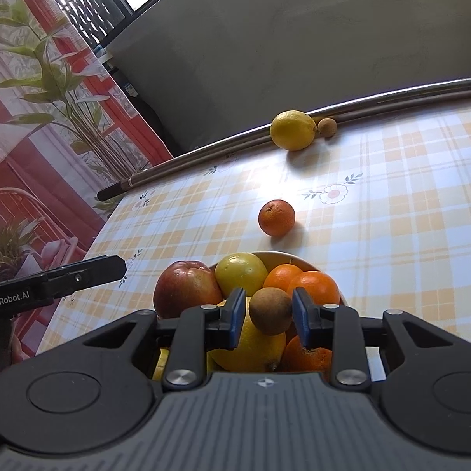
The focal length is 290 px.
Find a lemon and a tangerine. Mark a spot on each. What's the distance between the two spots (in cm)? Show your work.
Lemon: at (292, 129), depth ≈ 36.8 cm
Tangerine: at (322, 289), depth ≈ 17.8 cm
Difference across the image ≈ 16.4 cm
Depth difference = 36.8 − 17.8 = 19.0 cm
Total distance = √(difference across the image² + depth difference²) = √(16.4² + 19.0²) = 25.1 cm
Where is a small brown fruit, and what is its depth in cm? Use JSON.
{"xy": [271, 305], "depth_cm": 12.2}
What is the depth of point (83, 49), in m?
0.763
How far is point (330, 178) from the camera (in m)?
0.325
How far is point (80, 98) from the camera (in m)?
0.790
